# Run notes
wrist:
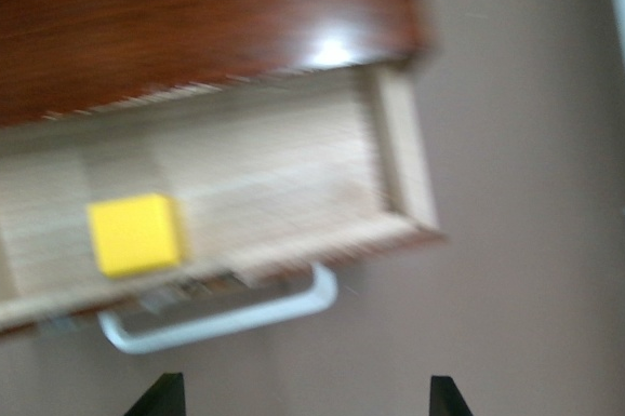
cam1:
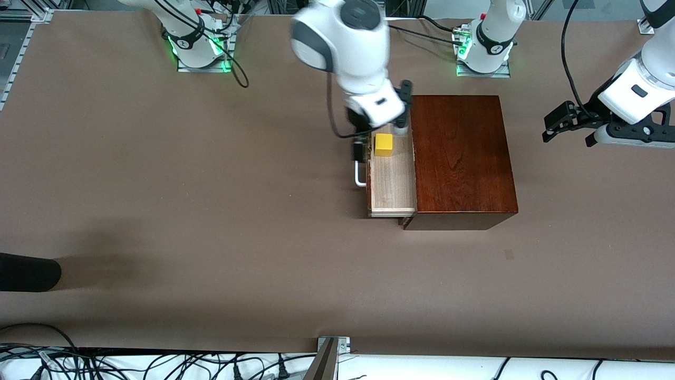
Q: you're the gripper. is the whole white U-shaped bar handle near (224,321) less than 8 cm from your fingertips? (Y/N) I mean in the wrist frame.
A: N
